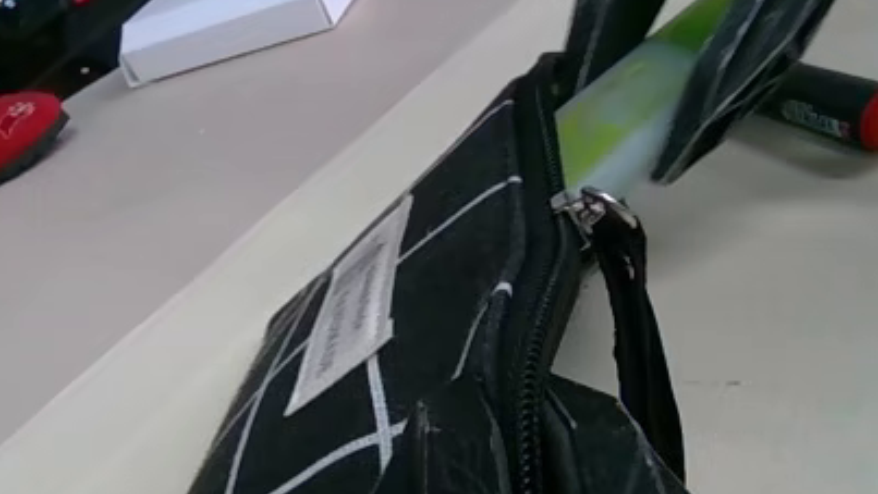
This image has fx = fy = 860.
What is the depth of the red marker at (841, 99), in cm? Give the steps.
True size ≈ 1.8 cm
Edge pixels: (832, 138), (848, 75)
Apparent size = sqrt((848 - 832)^2 + (138 - 75)^2) = 65 px
Distance from the camera = focal length * true size / apparent size = 860 * 1.8 / 65 = 23.8 cm
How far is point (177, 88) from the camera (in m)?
0.596
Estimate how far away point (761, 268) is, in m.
0.222
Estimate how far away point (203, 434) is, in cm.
25.1
